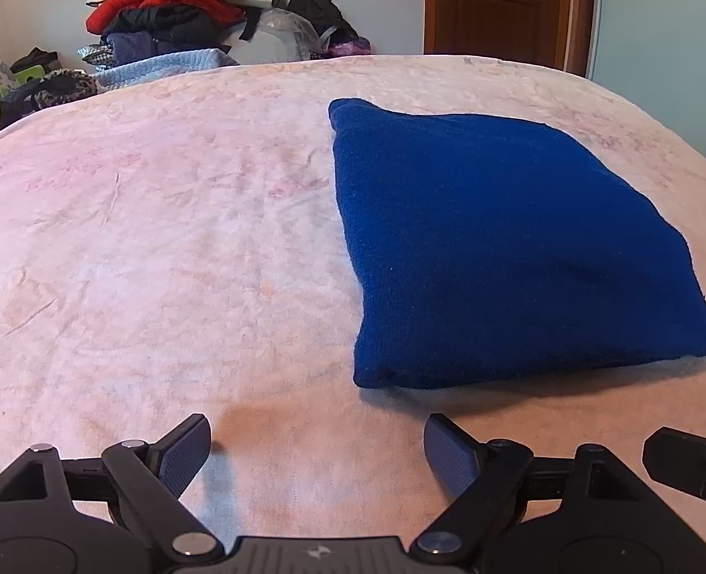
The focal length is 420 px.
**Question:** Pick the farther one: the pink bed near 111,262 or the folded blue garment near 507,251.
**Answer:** The pink bed.

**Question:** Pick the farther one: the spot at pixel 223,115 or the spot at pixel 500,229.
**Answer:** The spot at pixel 223,115.

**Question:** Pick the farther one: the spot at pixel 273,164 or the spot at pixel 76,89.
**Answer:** The spot at pixel 76,89.

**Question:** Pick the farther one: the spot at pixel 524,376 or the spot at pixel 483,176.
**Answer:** The spot at pixel 483,176.

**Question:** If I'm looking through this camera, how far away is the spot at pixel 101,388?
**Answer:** 16.7 centimeters.

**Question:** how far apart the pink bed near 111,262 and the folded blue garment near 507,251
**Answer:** 23.8 centimeters.

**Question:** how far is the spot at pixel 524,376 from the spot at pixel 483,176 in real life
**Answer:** 13.2 centimeters.

